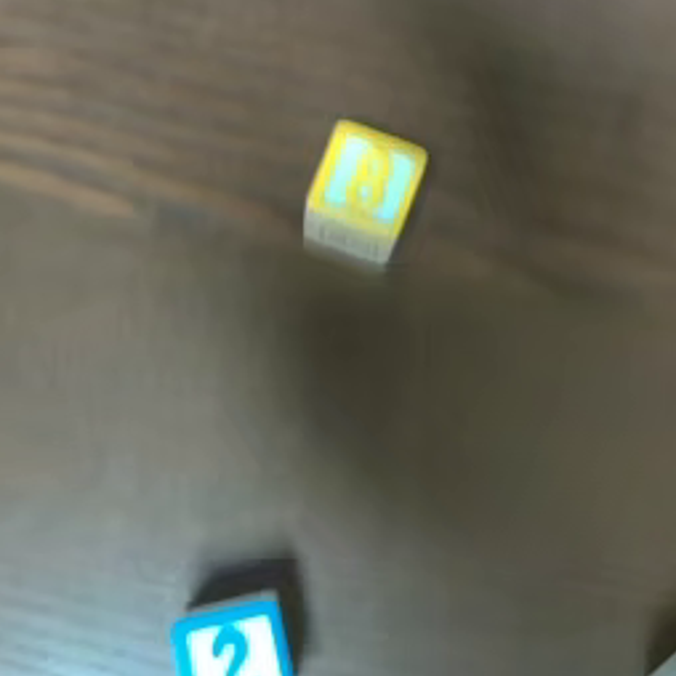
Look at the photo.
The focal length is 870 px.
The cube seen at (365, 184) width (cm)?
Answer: 3.0 cm
